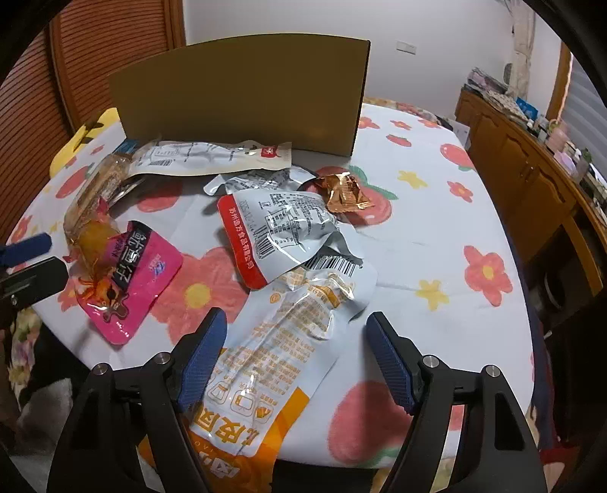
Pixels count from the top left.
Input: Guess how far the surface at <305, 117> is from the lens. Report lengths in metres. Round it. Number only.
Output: 0.19
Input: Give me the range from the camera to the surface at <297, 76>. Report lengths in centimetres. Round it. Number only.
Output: 16
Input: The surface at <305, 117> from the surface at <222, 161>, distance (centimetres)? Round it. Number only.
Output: 9
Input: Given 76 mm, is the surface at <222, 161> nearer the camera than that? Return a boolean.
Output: false
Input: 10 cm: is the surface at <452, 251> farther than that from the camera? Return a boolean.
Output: true
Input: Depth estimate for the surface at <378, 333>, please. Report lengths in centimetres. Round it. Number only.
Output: 10
